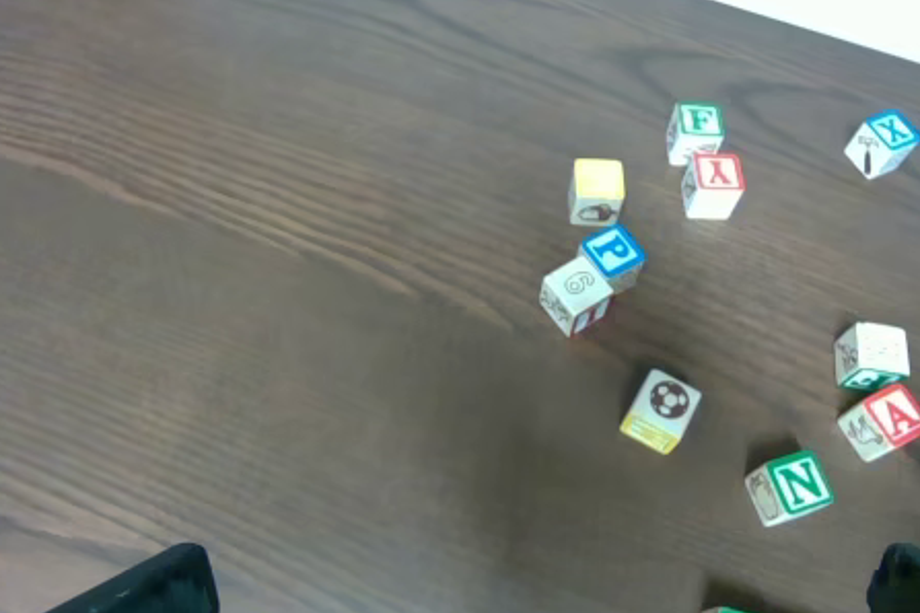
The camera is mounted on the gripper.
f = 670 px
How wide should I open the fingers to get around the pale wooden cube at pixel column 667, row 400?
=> 29 mm
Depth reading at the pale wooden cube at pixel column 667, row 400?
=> 356 mm
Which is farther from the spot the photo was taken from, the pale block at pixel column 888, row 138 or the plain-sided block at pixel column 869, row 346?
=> the pale block
